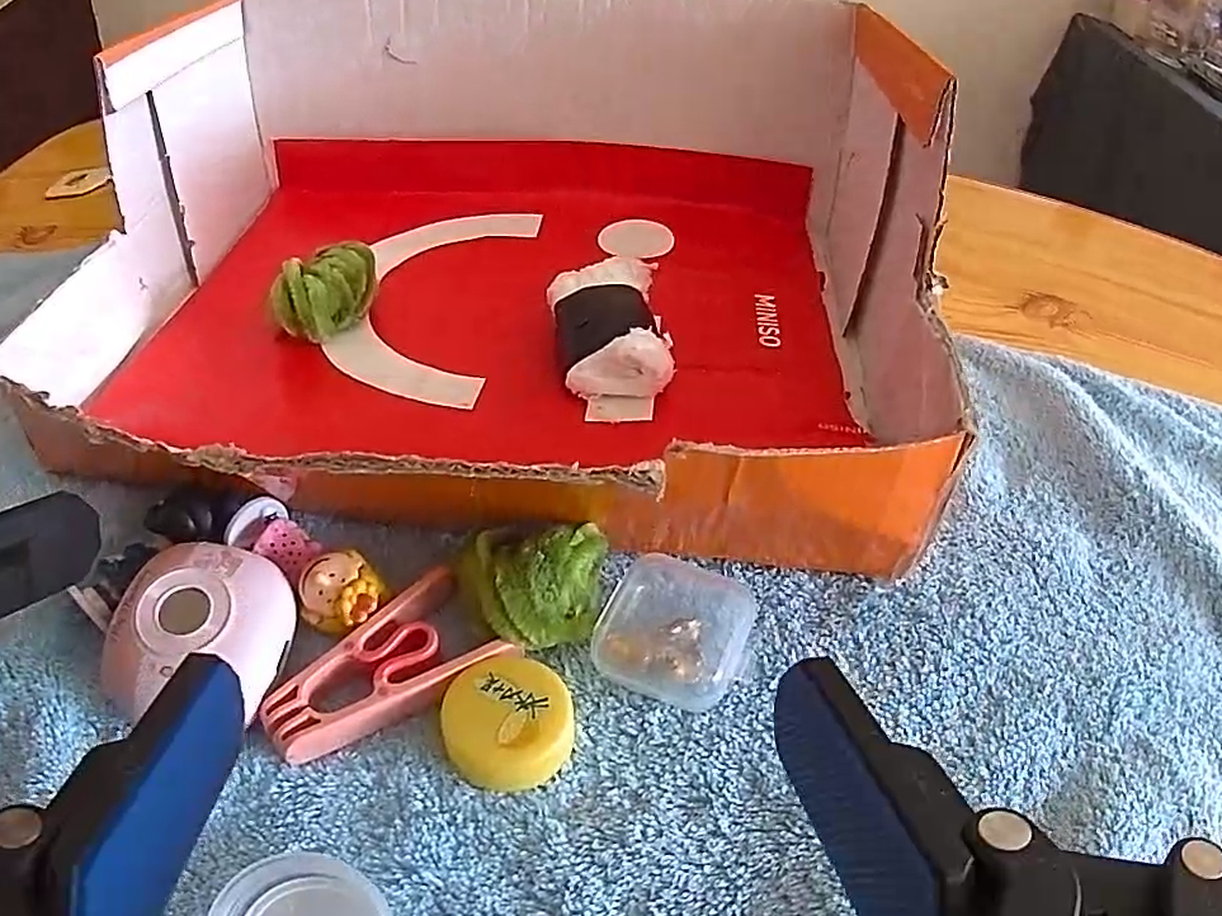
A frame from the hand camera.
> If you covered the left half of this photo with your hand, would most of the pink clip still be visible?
no
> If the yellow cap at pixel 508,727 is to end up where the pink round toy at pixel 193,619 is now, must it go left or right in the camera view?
left
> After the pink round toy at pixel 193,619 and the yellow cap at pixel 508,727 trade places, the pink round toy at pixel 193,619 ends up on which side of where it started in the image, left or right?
right
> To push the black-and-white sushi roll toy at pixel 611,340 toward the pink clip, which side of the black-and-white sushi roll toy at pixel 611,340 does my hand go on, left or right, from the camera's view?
right
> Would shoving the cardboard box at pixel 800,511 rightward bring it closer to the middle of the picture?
no
